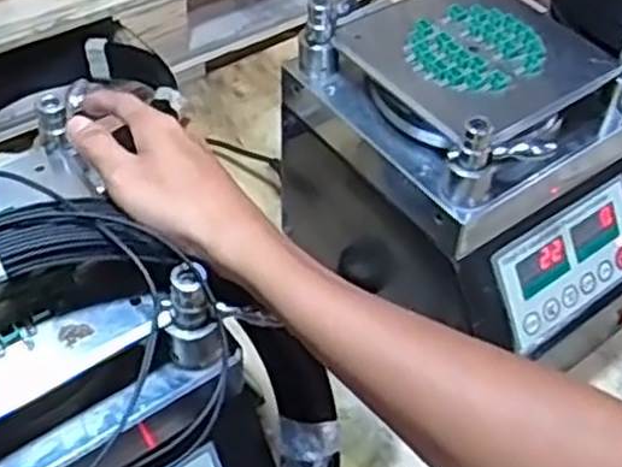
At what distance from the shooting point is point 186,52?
1.131 m

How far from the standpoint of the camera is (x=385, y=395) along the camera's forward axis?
0.380 metres

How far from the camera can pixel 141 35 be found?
107.0cm

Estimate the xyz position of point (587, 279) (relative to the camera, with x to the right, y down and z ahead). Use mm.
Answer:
(225, 37, 668)

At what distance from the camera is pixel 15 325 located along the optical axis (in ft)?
1.483

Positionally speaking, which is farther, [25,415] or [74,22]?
[74,22]

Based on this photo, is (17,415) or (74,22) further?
(74,22)

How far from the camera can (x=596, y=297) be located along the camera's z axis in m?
0.673

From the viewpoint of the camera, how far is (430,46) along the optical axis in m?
0.627

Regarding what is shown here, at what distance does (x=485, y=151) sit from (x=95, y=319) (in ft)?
0.897

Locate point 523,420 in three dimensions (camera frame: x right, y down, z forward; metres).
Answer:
(0.088, 0.076, 0.347)

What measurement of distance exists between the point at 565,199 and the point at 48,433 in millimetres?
408

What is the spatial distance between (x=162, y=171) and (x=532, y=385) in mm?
221

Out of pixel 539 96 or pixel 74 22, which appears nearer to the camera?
pixel 539 96

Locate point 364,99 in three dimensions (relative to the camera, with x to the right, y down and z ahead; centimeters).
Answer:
(4.3, -10.7, 64.1)

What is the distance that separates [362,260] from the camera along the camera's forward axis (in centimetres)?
81.4

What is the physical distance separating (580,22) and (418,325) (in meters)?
0.505

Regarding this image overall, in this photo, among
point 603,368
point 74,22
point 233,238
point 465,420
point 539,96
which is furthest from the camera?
point 74,22

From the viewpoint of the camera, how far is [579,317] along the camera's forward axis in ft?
2.195

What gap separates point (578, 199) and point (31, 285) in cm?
41.2

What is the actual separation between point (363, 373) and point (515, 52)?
33.9 cm

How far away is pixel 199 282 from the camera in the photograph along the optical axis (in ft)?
1.468

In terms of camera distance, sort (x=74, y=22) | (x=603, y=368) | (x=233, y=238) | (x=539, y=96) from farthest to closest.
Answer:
1. (x=74, y=22)
2. (x=603, y=368)
3. (x=539, y=96)
4. (x=233, y=238)
